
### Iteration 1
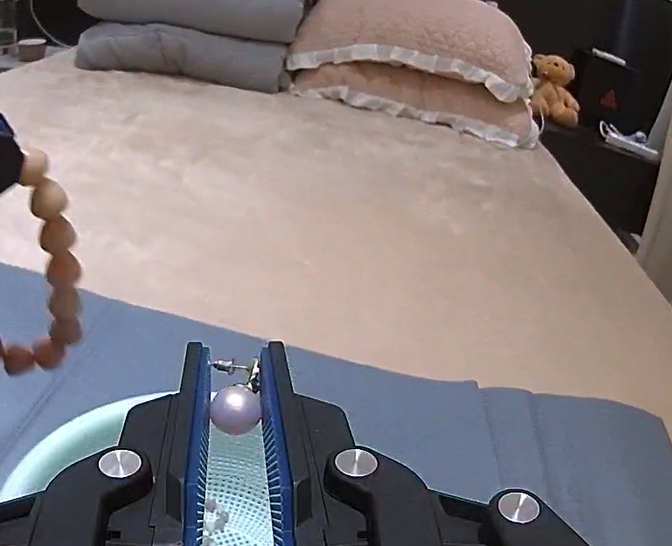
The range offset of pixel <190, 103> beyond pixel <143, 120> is six inches.
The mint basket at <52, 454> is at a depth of nine inches.
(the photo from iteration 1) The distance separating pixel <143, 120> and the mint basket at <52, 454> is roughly thirty-two inches.

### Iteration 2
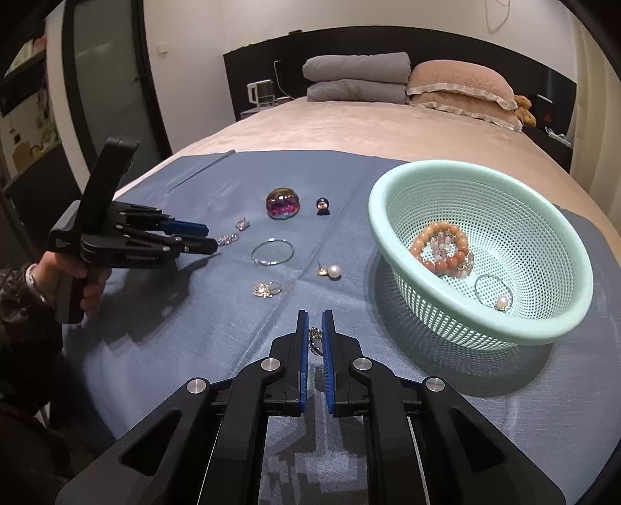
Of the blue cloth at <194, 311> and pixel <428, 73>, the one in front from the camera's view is the blue cloth at <194, 311>.
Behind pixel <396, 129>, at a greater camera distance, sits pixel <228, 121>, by fifty-four inches.
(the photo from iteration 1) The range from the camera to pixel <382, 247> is twenty-six inches.
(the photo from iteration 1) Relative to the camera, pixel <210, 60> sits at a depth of forty-nine inches.
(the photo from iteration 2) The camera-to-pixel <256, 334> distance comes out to seven inches.
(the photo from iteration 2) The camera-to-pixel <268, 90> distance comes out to fifty-seven inches.
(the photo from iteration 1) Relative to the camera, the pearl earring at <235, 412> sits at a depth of four inches.
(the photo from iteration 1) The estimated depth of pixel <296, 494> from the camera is three inches.
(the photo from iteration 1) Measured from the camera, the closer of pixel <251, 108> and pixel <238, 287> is pixel <238, 287>.
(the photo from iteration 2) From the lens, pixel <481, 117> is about thirty-three inches away.
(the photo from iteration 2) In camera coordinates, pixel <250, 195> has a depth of thirteen inches.
